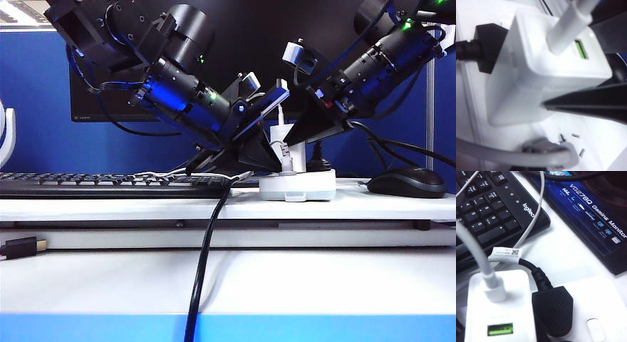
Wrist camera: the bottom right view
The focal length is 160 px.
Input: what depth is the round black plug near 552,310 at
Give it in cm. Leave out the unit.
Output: 12.6
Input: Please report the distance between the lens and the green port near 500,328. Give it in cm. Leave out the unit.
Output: 8.1
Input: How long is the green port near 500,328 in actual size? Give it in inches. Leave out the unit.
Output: 0.5
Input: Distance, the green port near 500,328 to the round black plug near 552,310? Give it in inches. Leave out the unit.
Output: 2.3
